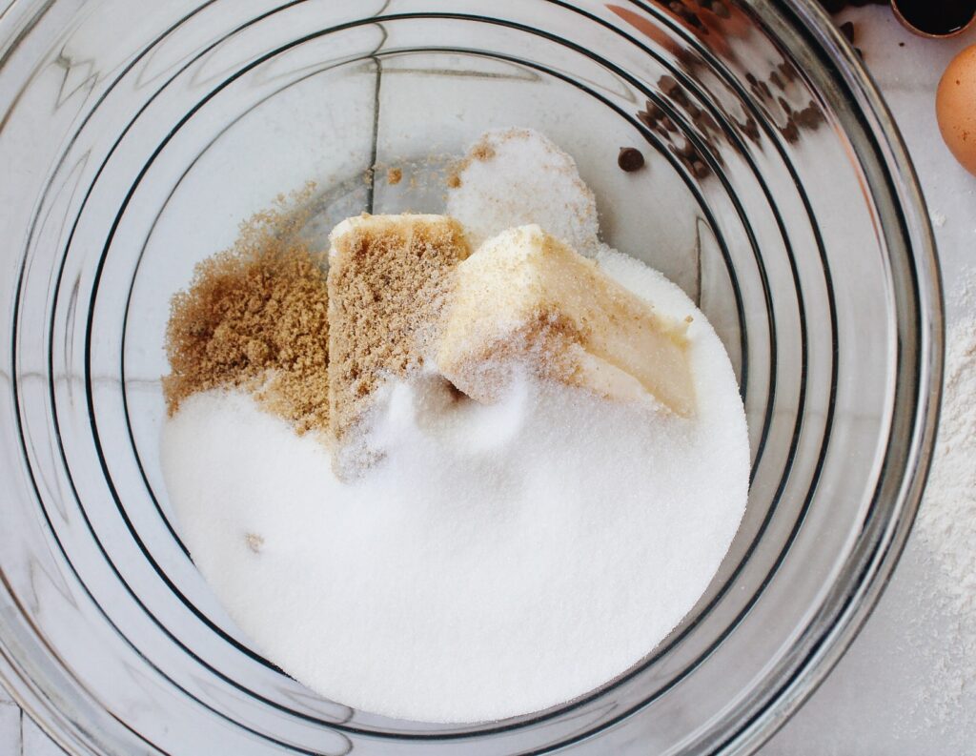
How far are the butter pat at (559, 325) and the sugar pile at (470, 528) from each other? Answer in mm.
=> 62
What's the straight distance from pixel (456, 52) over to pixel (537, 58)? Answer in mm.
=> 26
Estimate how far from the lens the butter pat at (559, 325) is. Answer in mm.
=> 356
